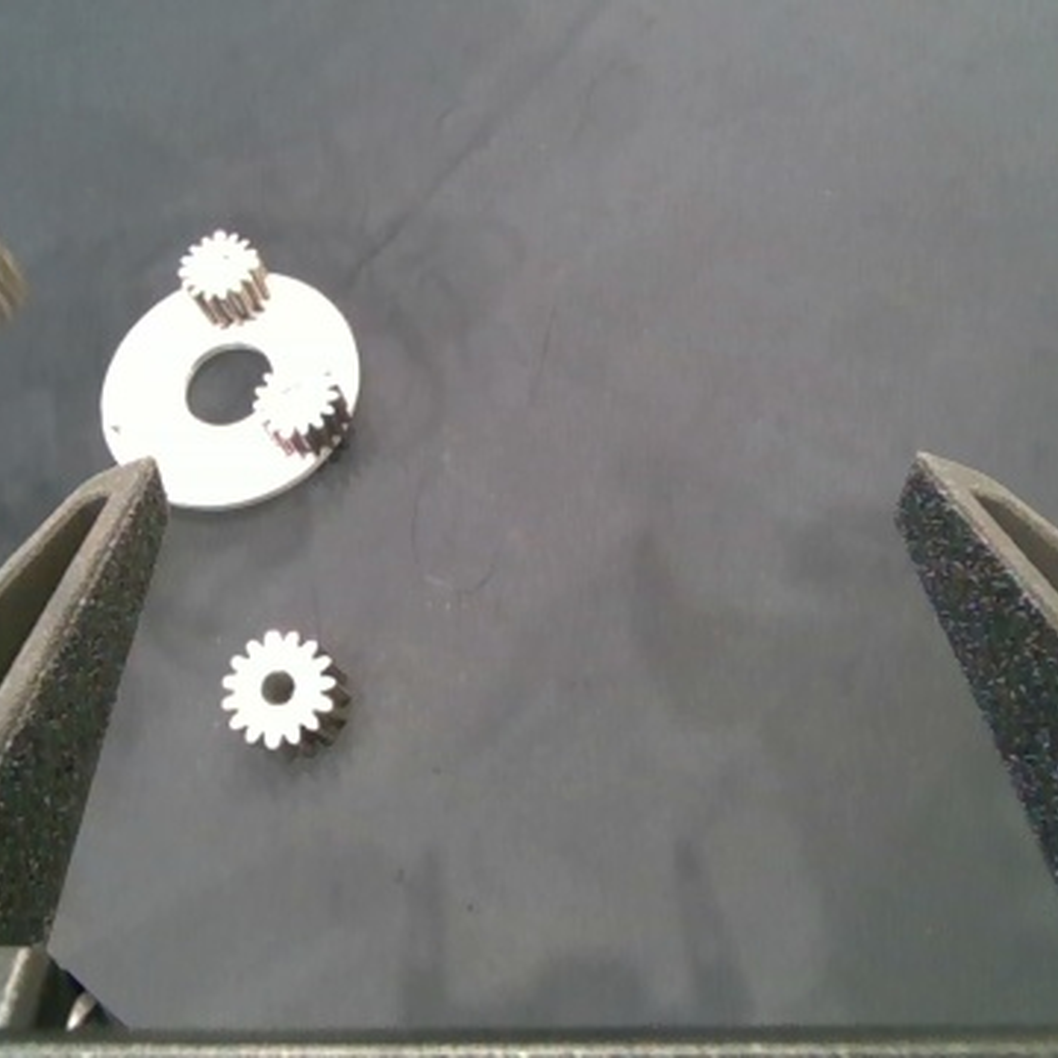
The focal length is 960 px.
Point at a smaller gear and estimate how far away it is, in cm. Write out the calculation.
Pixel: (286, 703)
Opposite edges: (276, 746), (296, 637)
Apparent size = sqrt((296 - 276)^2 + (746 - 637)^2) = 111 px
True size: about 4.7 cm
Distance = focal length * true size / apparent size = 960 * 4.7 / 111 = 40.6 cm
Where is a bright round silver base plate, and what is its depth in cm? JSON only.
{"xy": [227, 468], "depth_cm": 47.7}
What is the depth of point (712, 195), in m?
0.51
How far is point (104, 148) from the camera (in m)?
0.58
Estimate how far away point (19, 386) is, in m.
0.53
